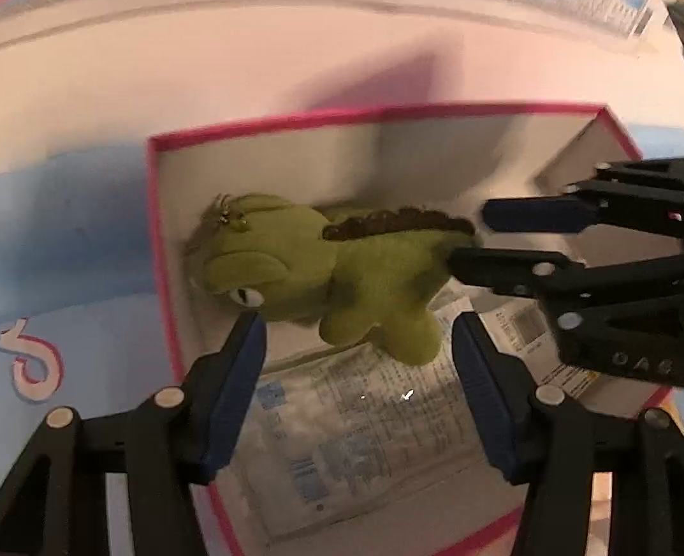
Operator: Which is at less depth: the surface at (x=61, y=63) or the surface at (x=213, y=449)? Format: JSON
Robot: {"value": "surface at (x=213, y=449)"}
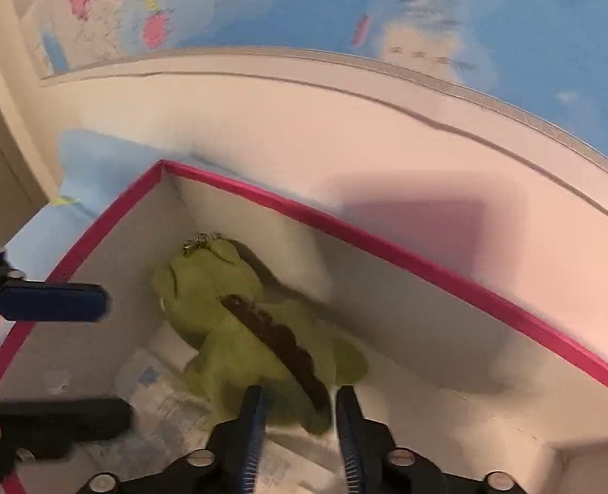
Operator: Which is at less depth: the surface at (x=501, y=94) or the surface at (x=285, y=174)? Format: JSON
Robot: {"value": "surface at (x=501, y=94)"}
